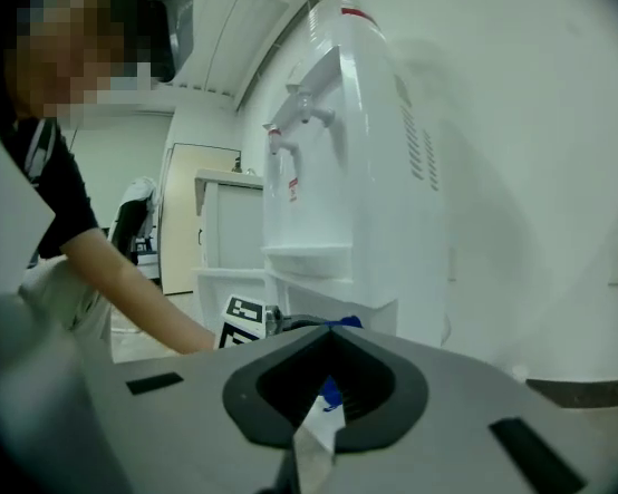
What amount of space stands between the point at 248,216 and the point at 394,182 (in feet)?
2.585

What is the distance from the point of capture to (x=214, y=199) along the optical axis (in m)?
0.721

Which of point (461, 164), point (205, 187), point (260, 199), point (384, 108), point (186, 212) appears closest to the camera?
point (384, 108)

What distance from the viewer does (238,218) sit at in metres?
0.796

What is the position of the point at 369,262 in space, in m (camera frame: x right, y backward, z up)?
(0.052, -0.139, -0.014)

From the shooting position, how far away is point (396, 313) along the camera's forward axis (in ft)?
0.512

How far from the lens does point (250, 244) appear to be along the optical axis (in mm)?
838

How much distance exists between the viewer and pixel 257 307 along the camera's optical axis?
0.252m

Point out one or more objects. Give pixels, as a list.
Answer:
- dispenser [346,165]

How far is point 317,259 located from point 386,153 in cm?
13.1

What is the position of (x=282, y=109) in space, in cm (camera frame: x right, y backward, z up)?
(-6.0, -28.9, 28.1)

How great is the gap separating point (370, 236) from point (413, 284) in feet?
0.300

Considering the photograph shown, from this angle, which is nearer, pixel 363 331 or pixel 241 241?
pixel 363 331

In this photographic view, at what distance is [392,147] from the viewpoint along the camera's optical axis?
15.2 cm

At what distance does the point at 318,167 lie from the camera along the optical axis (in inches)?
9.61

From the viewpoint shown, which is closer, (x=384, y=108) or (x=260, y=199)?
(x=384, y=108)

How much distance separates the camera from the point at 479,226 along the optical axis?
26.7cm

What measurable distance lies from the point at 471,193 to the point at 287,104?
0.444 metres
